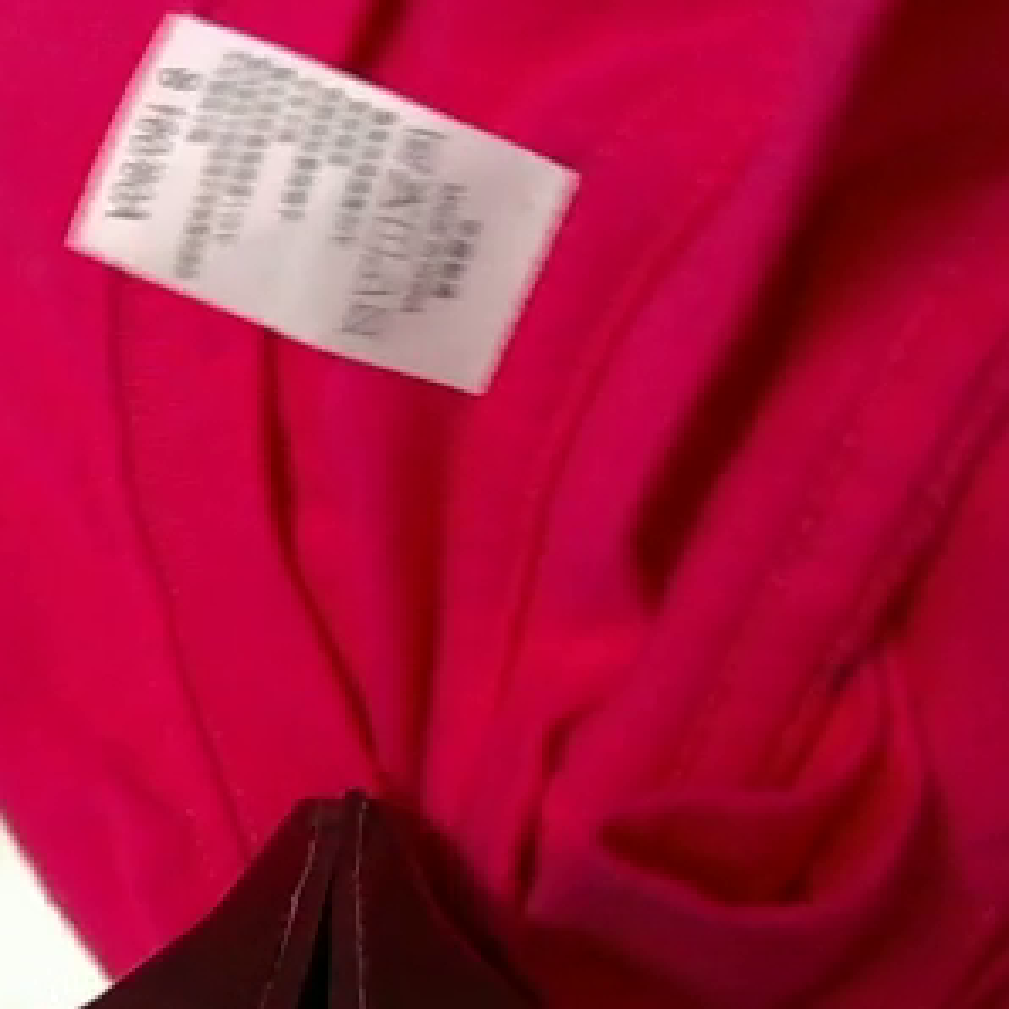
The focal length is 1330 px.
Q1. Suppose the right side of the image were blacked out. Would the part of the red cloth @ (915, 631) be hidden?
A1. yes

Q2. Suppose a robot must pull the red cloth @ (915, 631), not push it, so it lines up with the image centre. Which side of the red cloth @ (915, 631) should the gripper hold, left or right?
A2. left

